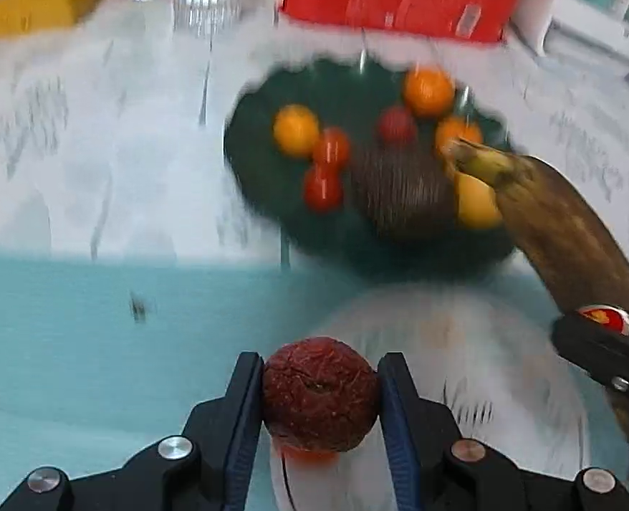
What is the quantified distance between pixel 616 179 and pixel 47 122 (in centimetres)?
56.3

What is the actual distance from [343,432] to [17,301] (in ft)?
0.780

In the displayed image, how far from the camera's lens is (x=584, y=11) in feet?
1.343

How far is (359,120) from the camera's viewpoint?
357 mm

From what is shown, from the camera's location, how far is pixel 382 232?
0.271 metres

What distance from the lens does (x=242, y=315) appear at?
255 millimetres

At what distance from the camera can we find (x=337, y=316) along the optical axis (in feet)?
0.862

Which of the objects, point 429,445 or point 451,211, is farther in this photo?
point 451,211

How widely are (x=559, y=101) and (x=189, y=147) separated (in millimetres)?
428

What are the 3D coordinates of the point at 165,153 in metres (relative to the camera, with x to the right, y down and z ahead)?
(-0.114, -0.078, 0.318)

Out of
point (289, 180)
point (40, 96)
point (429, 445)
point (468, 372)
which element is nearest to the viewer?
point (429, 445)

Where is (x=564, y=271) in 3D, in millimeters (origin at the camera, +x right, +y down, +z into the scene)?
(89, 6, 139)

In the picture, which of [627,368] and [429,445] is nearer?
[429,445]

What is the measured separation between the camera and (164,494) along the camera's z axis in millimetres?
63

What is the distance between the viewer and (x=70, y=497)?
0.062 m

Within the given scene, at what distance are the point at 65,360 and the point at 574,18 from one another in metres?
0.623

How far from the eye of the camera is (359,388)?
4.14 inches

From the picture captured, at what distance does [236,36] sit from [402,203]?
0.982ft

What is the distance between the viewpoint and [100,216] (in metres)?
0.279

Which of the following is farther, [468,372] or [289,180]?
[289,180]

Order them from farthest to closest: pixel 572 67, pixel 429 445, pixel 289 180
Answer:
pixel 572 67 → pixel 289 180 → pixel 429 445

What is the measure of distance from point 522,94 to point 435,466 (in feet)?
1.590

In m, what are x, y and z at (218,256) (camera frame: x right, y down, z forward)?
(-0.061, 0.001, 0.275)
